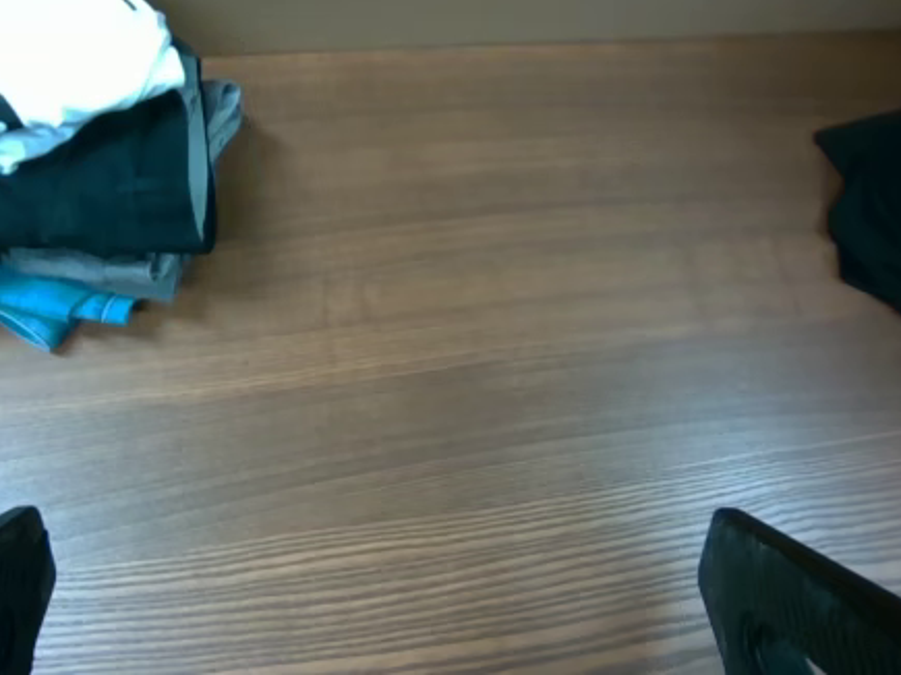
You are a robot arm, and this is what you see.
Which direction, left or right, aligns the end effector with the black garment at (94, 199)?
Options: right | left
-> left
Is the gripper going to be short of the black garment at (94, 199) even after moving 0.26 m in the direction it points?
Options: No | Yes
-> Yes
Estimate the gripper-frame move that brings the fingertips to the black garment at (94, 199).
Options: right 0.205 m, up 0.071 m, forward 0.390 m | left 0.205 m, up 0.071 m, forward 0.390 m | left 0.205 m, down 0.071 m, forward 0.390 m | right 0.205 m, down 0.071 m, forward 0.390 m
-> left 0.205 m, down 0.071 m, forward 0.390 m
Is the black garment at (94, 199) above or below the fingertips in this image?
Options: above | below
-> above
